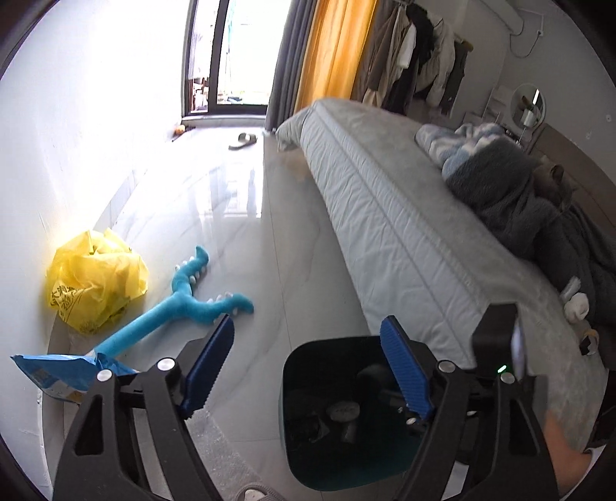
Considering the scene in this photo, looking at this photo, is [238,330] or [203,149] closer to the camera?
[238,330]

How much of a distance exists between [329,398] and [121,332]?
21.26 inches

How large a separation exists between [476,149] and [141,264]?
0.84 metres

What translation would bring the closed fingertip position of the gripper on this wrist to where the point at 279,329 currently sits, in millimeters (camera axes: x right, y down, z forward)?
(-73, 165, 487)

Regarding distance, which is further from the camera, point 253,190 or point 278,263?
point 253,190

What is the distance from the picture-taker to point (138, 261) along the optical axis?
1.797 feet

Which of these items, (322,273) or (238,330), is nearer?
(238,330)

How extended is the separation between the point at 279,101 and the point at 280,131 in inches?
22.79

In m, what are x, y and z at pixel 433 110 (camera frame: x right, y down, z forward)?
(1.127, -1.283, 1.585)

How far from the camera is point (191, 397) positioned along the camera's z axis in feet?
0.20

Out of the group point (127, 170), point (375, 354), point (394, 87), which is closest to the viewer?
point (375, 354)

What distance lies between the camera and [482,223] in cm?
35.1

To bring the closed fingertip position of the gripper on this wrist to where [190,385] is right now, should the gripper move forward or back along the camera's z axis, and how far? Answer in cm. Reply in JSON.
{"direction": "back", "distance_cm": 6.6}

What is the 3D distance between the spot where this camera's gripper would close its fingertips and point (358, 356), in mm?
266

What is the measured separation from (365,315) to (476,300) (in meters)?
0.26

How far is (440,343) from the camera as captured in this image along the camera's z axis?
0.899 ft

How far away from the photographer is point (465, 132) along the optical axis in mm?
557

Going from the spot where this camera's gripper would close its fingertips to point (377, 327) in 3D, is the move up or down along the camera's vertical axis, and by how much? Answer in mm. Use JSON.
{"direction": "down", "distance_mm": 104}

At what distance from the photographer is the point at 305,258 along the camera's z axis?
813mm

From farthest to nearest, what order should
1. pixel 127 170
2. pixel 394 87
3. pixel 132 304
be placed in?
1. pixel 394 87
2. pixel 127 170
3. pixel 132 304

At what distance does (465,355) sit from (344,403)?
0.34 meters

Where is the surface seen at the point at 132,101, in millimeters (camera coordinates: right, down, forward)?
(-835, -736, 714)

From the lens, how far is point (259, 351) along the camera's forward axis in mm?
563

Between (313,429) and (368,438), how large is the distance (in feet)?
0.42

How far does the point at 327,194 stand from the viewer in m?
0.68

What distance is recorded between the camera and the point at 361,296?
49.0cm

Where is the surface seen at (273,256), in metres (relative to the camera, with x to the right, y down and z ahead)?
(-0.110, 0.005, 0.795)
